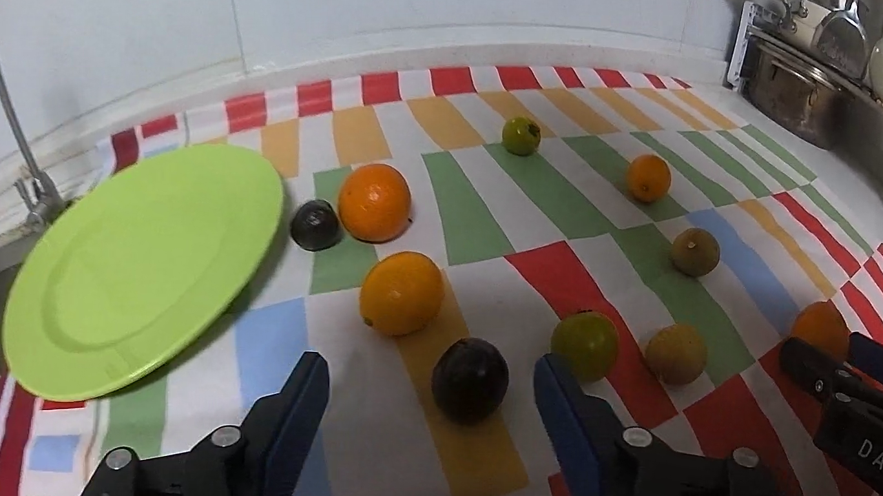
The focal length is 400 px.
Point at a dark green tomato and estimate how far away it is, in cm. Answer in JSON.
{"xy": [469, 377], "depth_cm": 12.9}
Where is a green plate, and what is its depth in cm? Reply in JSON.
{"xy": [146, 260], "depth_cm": 19.8}
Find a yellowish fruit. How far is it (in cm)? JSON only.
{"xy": [677, 354], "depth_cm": 13.4}
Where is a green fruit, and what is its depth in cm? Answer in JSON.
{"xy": [584, 339], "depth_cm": 13.9}
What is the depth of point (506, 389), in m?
0.135
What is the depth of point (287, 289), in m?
0.187
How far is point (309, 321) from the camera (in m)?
0.174
